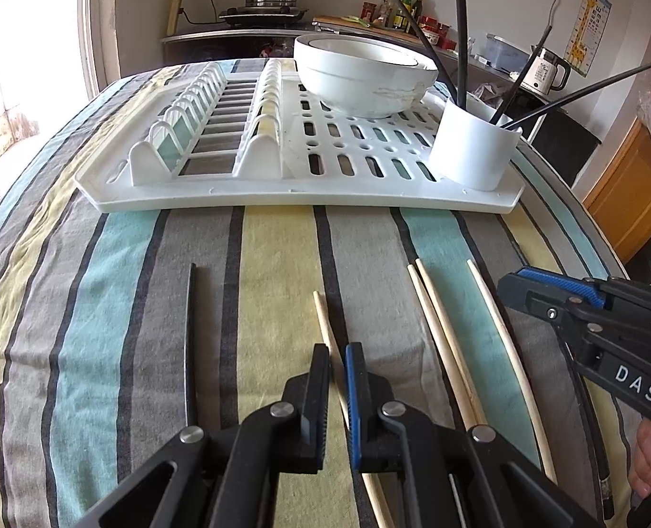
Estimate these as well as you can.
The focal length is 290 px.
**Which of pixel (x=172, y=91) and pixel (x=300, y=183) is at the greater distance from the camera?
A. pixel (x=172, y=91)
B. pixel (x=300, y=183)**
A. pixel (x=172, y=91)

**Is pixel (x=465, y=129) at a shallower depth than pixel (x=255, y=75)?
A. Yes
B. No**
A. Yes

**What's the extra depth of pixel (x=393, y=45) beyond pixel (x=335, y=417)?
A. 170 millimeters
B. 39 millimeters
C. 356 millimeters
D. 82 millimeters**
A. 170 millimeters

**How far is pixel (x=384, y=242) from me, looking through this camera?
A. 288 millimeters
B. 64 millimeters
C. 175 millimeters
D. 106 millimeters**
C. 175 millimeters

